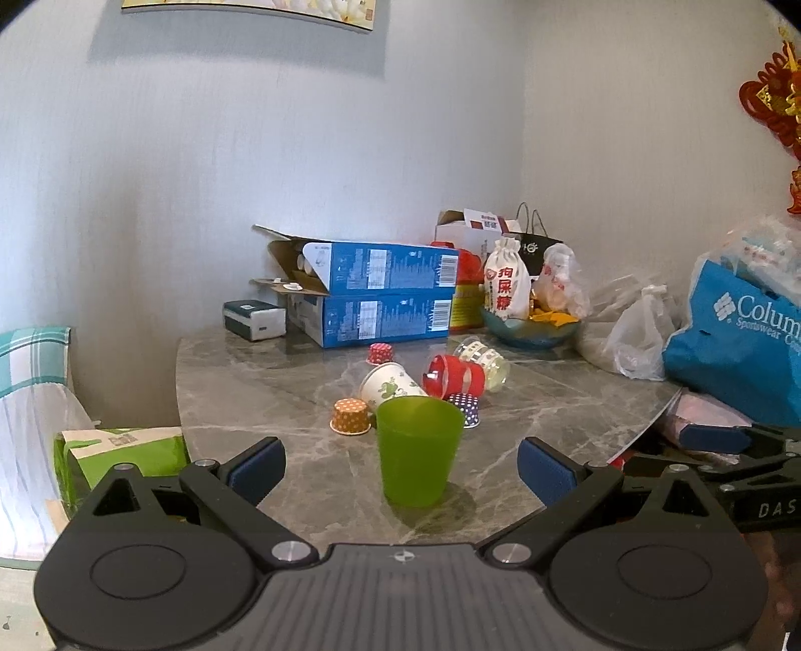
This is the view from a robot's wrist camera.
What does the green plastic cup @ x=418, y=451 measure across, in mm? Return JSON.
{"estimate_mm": 65}
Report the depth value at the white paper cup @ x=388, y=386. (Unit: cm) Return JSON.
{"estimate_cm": 43}
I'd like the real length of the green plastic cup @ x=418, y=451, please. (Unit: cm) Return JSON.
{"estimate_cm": 10}
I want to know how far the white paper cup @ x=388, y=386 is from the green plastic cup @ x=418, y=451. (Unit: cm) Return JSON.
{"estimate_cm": 15}
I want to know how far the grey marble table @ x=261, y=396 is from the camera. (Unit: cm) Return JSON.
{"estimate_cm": 50}
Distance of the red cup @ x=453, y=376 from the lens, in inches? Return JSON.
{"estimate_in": 19}
